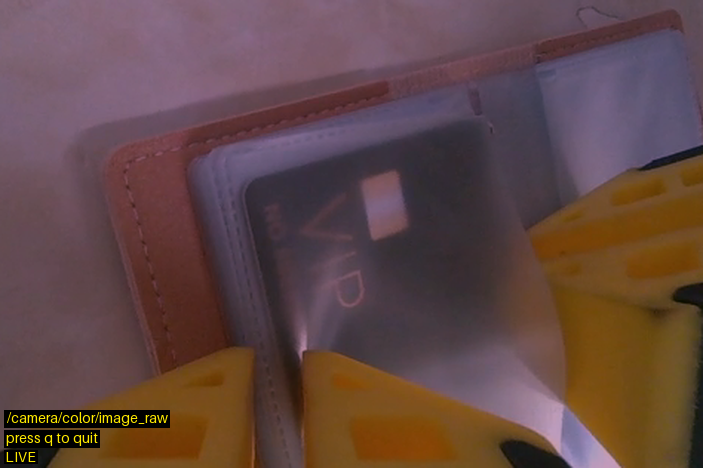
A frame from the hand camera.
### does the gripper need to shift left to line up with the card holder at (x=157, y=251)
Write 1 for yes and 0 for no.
1

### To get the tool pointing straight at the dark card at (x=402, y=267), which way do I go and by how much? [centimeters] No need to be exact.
right 2, then up 1

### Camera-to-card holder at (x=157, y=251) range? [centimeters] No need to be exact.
10

